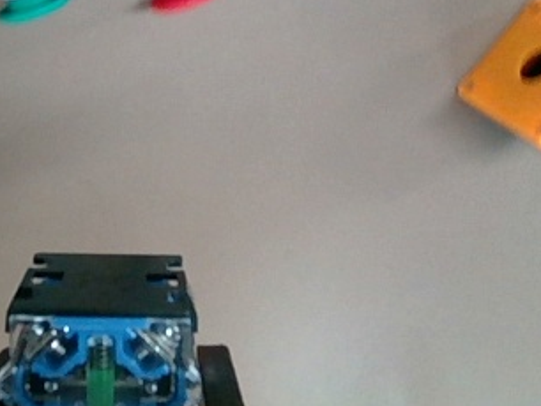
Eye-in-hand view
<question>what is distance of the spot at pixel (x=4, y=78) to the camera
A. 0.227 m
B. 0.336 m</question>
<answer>B. 0.336 m</answer>
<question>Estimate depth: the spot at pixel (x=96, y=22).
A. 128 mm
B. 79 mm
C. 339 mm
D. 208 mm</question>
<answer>C. 339 mm</answer>
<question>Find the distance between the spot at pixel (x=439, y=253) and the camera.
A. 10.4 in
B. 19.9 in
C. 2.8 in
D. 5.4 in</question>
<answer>B. 19.9 in</answer>
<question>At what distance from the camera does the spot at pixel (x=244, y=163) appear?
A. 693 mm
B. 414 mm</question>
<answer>B. 414 mm</answer>
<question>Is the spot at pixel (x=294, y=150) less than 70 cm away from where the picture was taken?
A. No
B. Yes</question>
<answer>B. Yes</answer>
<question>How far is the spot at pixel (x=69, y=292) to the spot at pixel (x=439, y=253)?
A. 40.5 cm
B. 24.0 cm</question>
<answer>A. 40.5 cm</answer>
